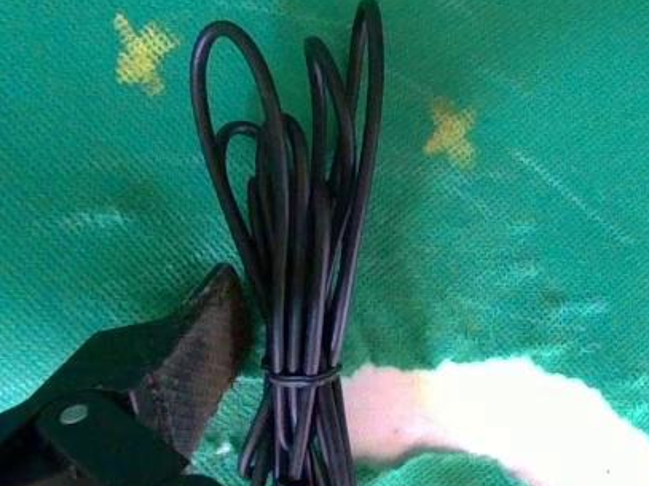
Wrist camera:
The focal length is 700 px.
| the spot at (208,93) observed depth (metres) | 0.152 |
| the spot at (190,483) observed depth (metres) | 0.085 |
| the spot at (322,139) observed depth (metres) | 0.148 |
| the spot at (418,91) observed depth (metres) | 0.158 |
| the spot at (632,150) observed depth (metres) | 0.164 |
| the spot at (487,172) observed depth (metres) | 0.161 |
